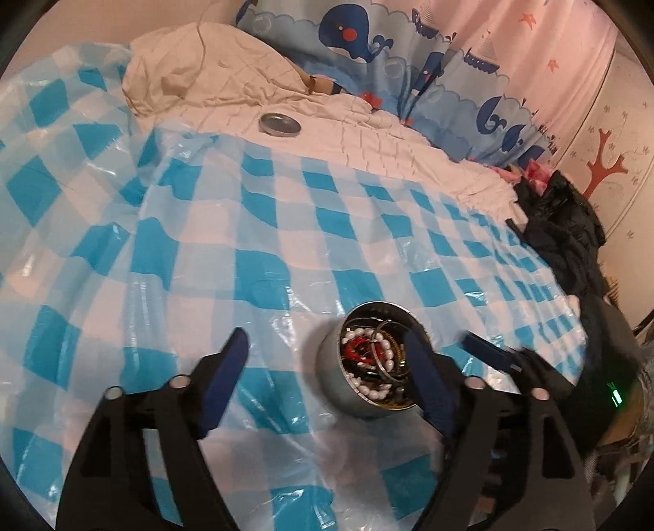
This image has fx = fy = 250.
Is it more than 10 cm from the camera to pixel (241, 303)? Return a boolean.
true

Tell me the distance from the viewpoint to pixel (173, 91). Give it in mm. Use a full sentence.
Pixel (173, 91) lies at roughly 412 mm from the camera.

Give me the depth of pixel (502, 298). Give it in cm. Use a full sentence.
Measured from the camera, pixel (502, 298) is 36.1 cm away.

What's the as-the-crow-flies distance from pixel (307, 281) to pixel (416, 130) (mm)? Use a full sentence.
The distance of pixel (307, 281) from pixel (416, 130) is about 919 mm.

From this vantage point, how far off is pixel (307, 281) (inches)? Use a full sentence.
Looking through the camera, pixel (307, 281) is about 10.1 in away.

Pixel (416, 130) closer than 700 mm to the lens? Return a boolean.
false

